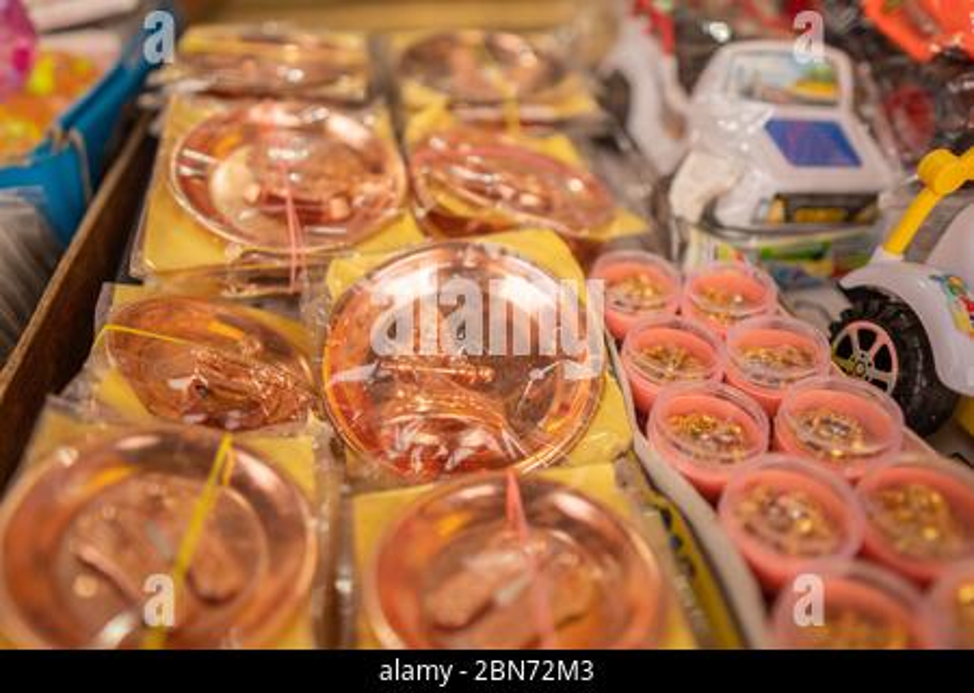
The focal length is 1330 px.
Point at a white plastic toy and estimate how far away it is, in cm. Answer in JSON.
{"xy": [782, 139], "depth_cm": 74.8}
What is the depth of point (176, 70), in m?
0.816
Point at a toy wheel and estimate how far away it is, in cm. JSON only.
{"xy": [892, 358], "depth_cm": 63.1}
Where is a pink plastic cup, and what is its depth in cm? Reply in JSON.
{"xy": [849, 609], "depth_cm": 51.8}
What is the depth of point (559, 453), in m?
0.595
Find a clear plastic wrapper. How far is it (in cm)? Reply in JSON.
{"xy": [511, 568], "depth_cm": 53.0}
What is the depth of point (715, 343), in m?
0.641
